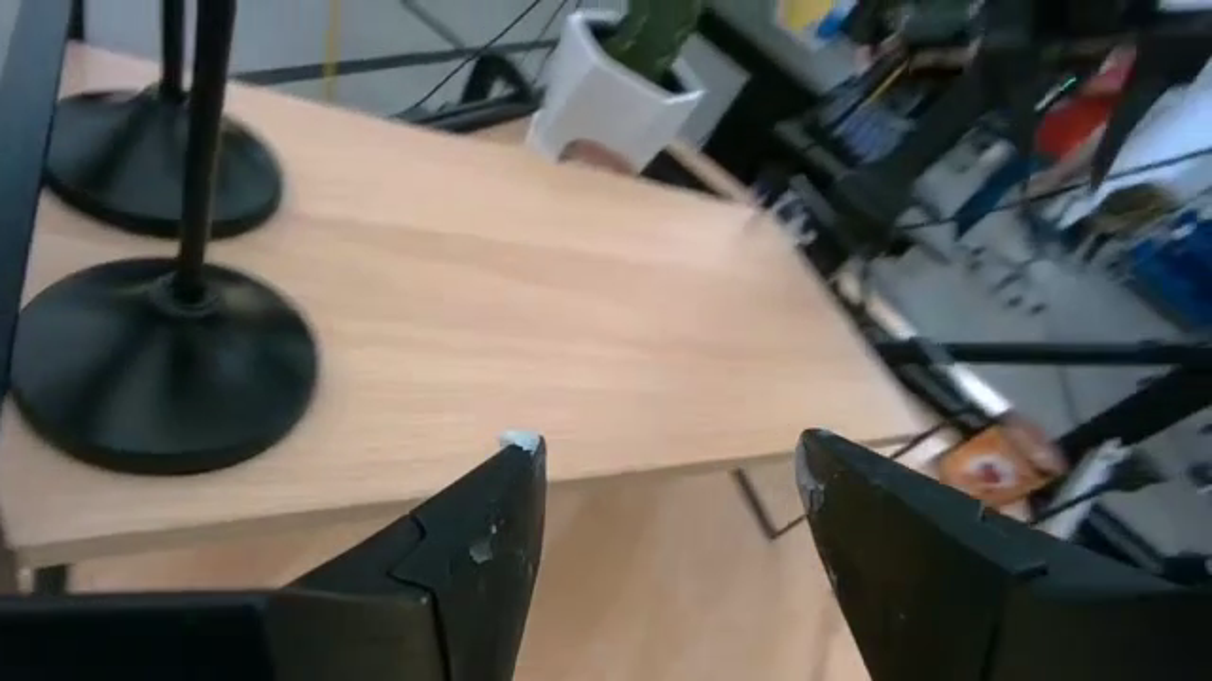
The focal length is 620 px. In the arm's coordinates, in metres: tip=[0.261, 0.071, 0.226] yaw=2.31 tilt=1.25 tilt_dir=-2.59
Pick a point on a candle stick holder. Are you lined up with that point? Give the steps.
Candle stick holder: pixel (116, 157)
Spot straight below the gripper: (482, 636)
Offset right in the image ≈ -0.141 m
Offset up in the image ≈ 0.102 m
Image right, in the arm's axes = (cos(yaw), sin(yaw)) = (cos(2.31), sin(2.31)) = (-0.674, 0.739)
Image up, in the arm's axes = (-sin(yaw), cos(yaw)) = (-0.739, -0.674)
Move = offset right · image right + offset up · image up = -0.141 · (-0.674, 0.739) + 0.102 · (-0.739, -0.674) = (0.020, -0.173) m
Target = tip + move = (0.261, 0.071) + (0.020, -0.173) = (0.281, -0.102) m
Length of the move = √(0.020² + (-0.173)²) = 0.174 m
Lined up (within 0.02 m)? 0.174 ≥ 0.02, so no
